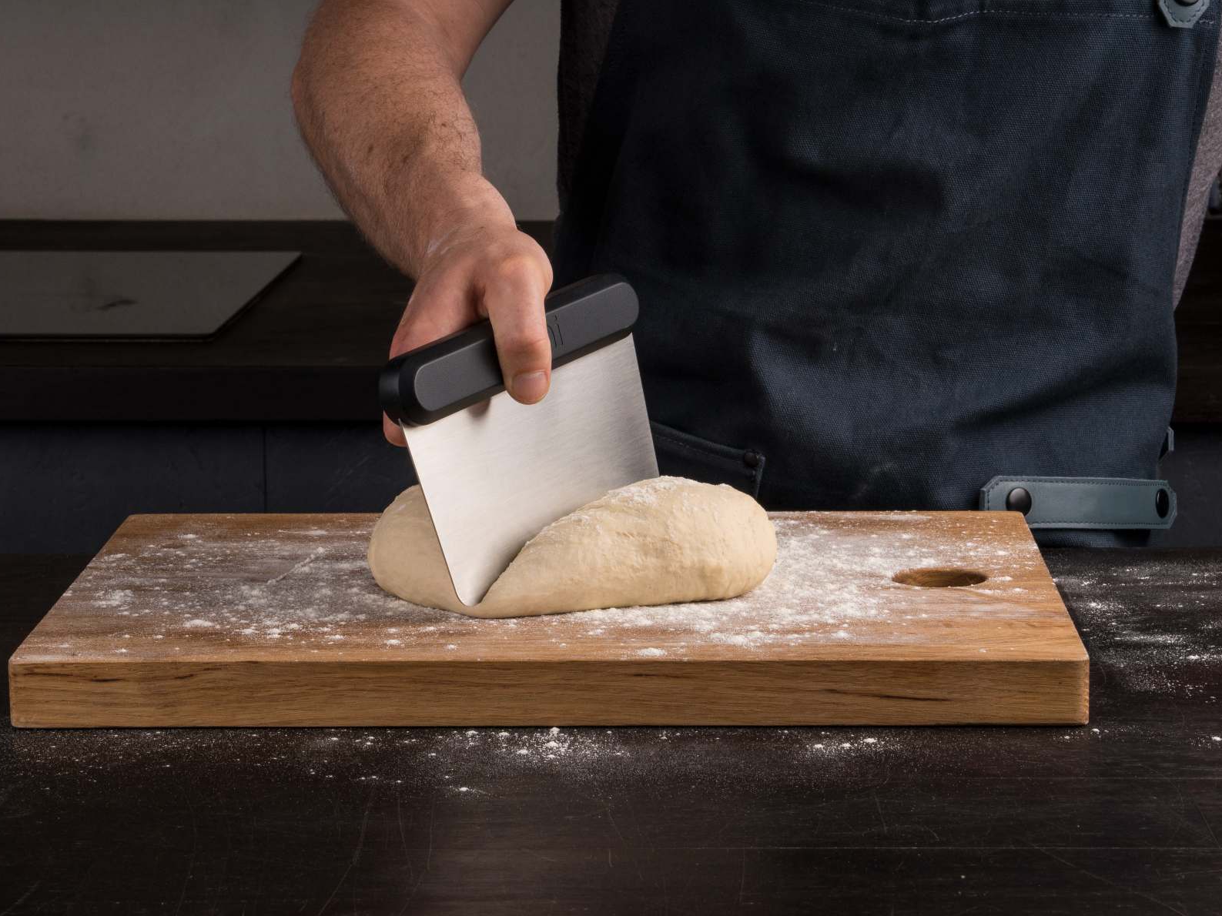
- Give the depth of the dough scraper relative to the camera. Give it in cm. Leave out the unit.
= 112.2
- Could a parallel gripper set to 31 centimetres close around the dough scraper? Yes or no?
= Yes
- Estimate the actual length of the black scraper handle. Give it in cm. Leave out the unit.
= 12.8
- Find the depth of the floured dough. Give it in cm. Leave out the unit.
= 109.2
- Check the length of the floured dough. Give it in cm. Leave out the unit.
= 19.6
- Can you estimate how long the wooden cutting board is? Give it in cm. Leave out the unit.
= 48.7
